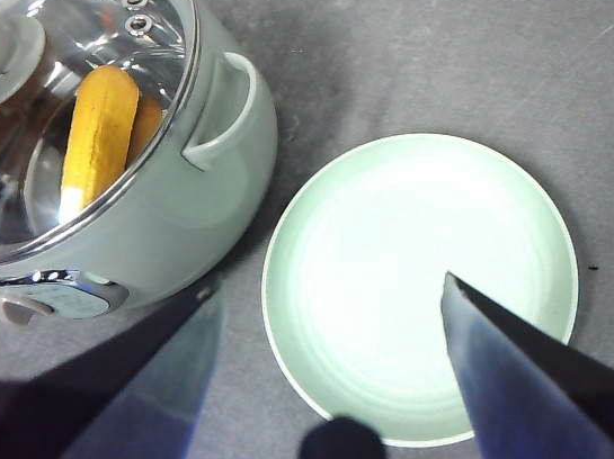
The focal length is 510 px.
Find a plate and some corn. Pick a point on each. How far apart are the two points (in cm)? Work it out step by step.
Plate: pixel (411, 207), depth: about 36.4 cm
Corn: pixel (106, 102), depth: about 38.8 cm
Offset in the image plane: about 24.2 cm
Depth offset = 38.8 - 36.4 = 2.4 cm
Total distance = sqrt(offset in the image plane^2 + depth offset^2) = sqrt(24.2^2 + 2.4^2) = 24.3 cm
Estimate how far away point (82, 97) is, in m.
0.388
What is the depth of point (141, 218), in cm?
29.8
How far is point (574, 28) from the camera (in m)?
0.386
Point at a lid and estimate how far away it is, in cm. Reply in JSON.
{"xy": [114, 7], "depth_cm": 37.0}
